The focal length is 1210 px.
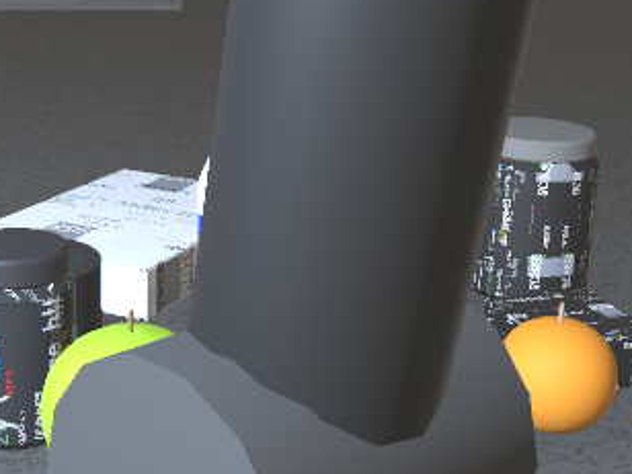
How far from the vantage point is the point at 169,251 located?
0.797 meters

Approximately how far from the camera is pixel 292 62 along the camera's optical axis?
0.271 meters

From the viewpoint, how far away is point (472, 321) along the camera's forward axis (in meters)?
0.356

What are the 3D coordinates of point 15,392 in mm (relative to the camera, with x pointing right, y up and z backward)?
(-144, -75, -583)

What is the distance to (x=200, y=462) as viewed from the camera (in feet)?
0.971

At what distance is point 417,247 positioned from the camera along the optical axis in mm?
286

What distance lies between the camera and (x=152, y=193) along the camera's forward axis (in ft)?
3.047

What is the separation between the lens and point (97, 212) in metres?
0.876

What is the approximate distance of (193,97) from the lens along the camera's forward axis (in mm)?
1474

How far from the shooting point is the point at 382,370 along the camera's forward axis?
0.299 metres

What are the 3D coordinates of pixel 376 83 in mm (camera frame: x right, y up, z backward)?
(13, 34, -267)
